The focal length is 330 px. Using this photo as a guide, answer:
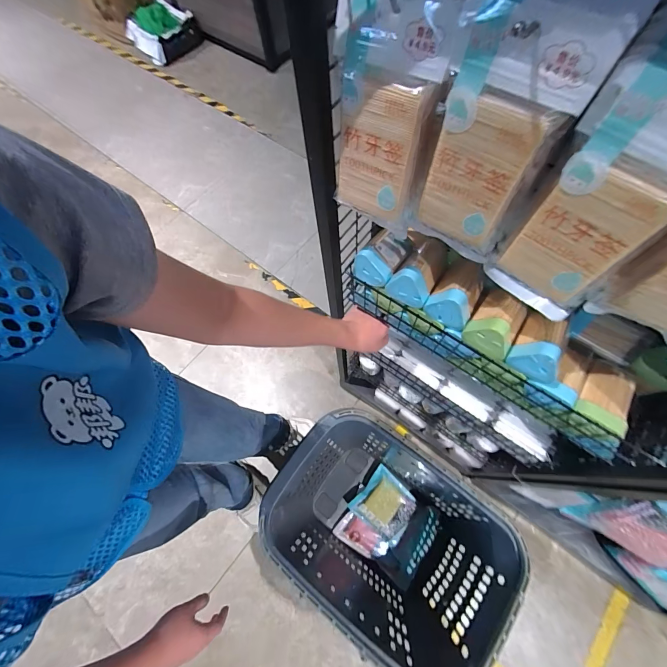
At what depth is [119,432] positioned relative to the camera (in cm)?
22.7

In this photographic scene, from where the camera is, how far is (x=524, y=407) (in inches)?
16.65

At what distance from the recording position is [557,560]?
99.2cm

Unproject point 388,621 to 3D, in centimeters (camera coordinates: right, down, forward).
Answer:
(12.1, 63.6, 72.4)

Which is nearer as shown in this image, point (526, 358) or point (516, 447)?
point (526, 358)

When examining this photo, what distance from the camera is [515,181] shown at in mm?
231

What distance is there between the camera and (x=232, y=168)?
1851 millimetres

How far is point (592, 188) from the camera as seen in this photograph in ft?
0.69

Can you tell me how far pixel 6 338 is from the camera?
12.3 centimetres

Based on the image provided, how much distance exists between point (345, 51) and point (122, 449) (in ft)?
1.07

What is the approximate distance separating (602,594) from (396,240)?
124.3 cm

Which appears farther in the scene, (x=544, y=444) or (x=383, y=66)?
(x=544, y=444)

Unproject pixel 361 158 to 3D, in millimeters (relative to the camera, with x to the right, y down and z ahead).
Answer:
(25, -152, 285)

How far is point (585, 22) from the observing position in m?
0.17

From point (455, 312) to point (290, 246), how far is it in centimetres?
121.0

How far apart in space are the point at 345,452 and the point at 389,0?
1.05 meters

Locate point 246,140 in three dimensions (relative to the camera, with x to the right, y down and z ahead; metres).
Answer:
(-0.495, -1.099, 1.870)

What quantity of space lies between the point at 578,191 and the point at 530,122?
56 mm

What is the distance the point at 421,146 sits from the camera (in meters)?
0.26

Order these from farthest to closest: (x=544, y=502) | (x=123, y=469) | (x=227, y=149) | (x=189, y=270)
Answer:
(x=227, y=149) > (x=544, y=502) > (x=189, y=270) > (x=123, y=469)

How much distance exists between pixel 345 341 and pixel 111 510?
315 millimetres

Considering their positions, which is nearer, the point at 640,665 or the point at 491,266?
the point at 491,266

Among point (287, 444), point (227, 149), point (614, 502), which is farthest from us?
point (227, 149)
